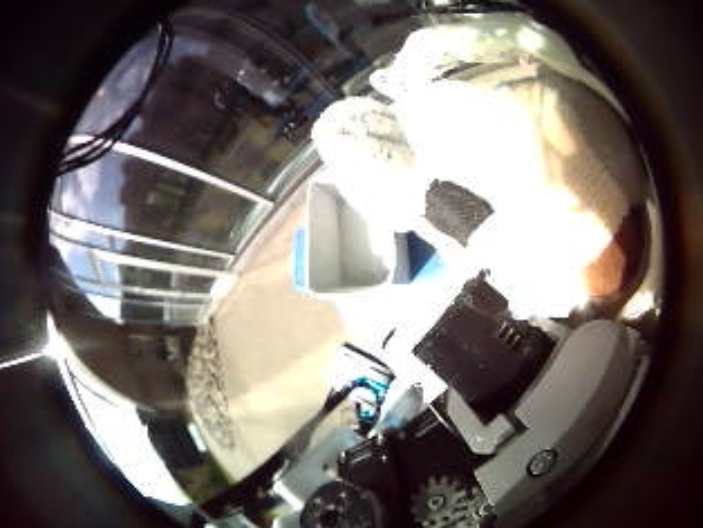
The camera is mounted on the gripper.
Given point x=375, y=309 and point x=258, y=271, return the one closer to the camera. Tell me briefly.
Point x=375, y=309 is closer.
i need the depth for point x=209, y=327
Tell me briefly.
3.12 meters from the camera.
Say the depth of point x=247, y=285. Tell me briefly.
That's 2.37 meters.
Point x=247, y=285 from point x=370, y=265, distance? Tell me briefly.
Estimated: 2.51 meters.
